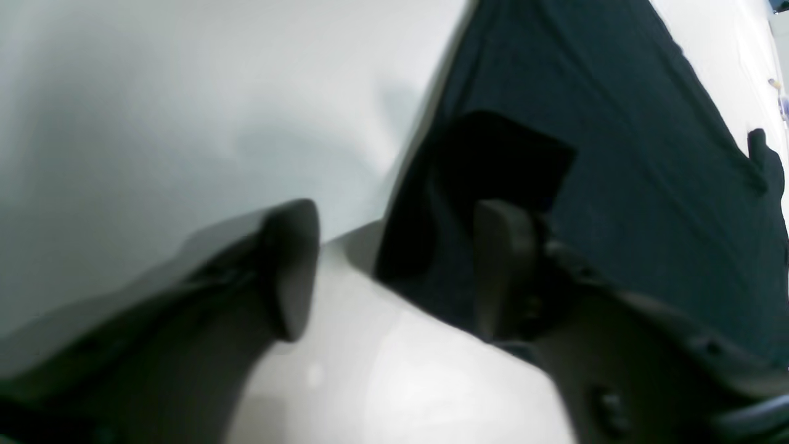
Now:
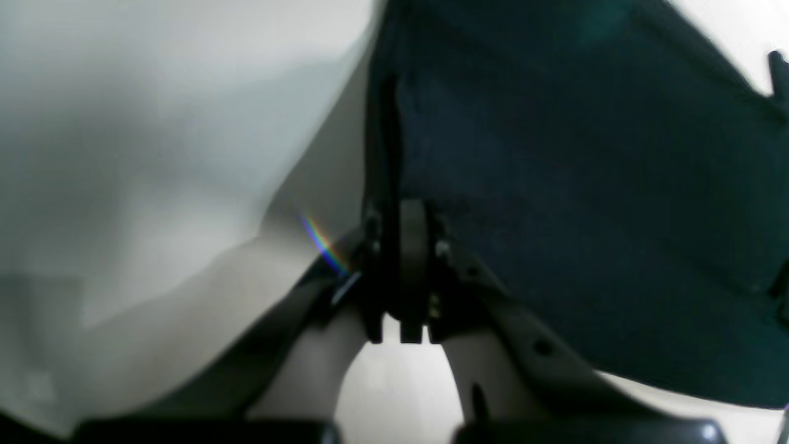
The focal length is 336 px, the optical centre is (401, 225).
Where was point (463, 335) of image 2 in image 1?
on the gripper
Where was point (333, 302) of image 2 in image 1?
on the gripper
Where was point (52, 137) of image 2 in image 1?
out of view
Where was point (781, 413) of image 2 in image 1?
out of view
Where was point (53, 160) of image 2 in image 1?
out of view
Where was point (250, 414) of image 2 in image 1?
on the gripper
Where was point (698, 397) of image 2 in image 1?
out of view
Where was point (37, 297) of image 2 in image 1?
out of view
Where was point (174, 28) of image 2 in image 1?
out of view
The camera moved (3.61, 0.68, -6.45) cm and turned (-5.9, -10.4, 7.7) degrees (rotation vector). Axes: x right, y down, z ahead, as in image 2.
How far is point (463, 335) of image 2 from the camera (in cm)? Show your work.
In image 1: it moves with the camera, so can't triangulate
Depth ~ 8.1 cm
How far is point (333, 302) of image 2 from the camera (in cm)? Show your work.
In image 1: it moves with the camera, so can't triangulate
Depth ~ 7.6 cm
